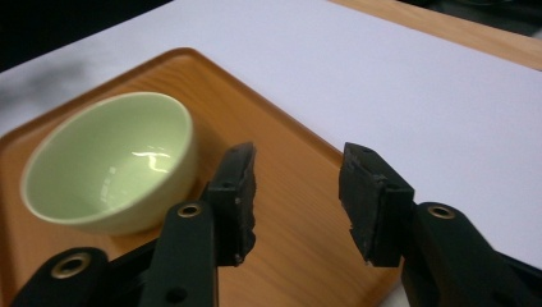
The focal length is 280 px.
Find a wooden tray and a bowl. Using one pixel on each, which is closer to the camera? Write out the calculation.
Wooden tray: pixel (303, 269), depth ≈ 19.3 cm
Bowl: pixel (110, 169), depth ≈ 26.2 cm
Comparison: 19.3 < 26.2
Answer: wooden tray
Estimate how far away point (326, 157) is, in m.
0.248
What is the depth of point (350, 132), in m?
0.268
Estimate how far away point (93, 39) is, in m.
0.482
